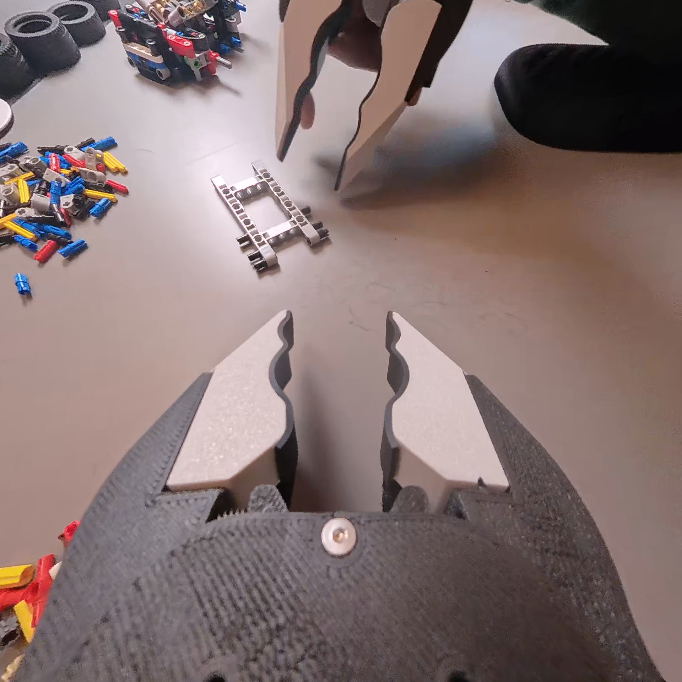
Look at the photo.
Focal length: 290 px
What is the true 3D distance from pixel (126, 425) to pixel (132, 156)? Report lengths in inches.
Straight line: 8.1 inches.
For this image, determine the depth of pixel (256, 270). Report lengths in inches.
About 7.5 inches from the camera.
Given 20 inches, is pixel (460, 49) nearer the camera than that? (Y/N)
Y
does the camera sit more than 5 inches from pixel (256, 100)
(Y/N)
Y
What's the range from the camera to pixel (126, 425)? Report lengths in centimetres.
15.1 centimetres from the camera.
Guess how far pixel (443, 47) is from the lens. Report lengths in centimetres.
Somewhere near 15.6 centimetres.
